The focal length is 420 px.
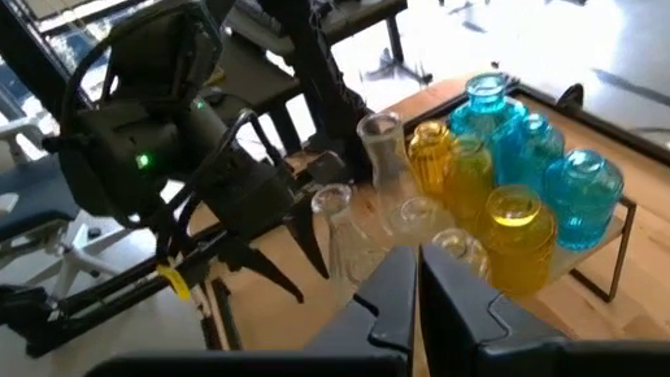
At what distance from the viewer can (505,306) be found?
6.8cm

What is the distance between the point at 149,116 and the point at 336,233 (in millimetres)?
171

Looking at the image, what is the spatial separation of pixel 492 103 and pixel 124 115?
353 millimetres

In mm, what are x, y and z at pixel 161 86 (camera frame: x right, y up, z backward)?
(-135, 80, -344)

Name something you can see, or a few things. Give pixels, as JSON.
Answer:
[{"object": "vases", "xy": [509, 177]}]

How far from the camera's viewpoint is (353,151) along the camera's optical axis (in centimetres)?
78.1

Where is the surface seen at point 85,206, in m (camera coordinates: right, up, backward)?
(-0.176, -0.012, -0.314)

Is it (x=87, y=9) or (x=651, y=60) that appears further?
(x=87, y=9)

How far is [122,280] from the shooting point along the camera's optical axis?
30.67 inches

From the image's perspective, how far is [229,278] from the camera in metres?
0.527

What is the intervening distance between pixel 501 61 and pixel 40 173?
2.507 m

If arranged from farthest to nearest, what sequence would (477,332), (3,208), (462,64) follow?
1. (462,64)
2. (3,208)
3. (477,332)

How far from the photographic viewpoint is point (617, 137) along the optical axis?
683 mm

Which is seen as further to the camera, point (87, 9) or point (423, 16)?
point (423, 16)

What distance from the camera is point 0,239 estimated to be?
163.9 cm

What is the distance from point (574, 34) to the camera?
8.466 ft

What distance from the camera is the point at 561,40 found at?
2.562 m

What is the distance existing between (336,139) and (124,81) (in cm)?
44.9
